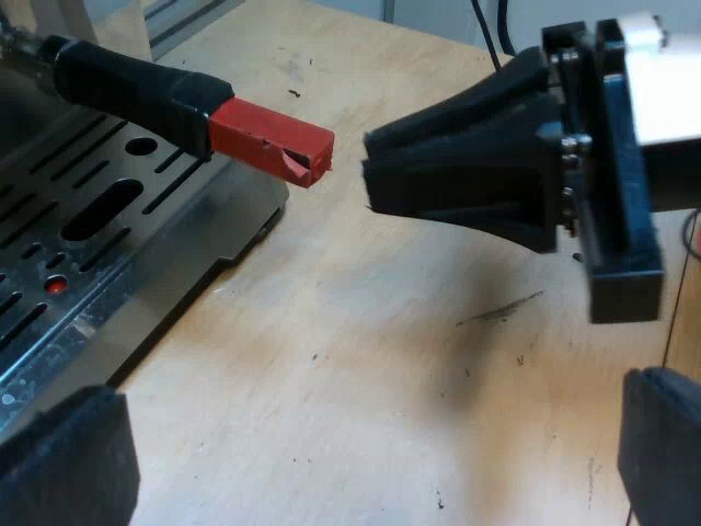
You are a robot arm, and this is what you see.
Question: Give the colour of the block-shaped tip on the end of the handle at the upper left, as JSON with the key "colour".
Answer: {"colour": "red"}

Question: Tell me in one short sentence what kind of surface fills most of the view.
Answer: It is a light wooden surface with some dark marks and specks.

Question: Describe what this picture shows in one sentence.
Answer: A black robotic gripper is positioned near a red-tipped black handle that sticks out over a slotted metal tray on a wooden work surface.

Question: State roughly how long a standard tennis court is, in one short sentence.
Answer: A standard tennis court is about 23.8 metres long.

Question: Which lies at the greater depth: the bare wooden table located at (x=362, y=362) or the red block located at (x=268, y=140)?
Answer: the bare wooden table

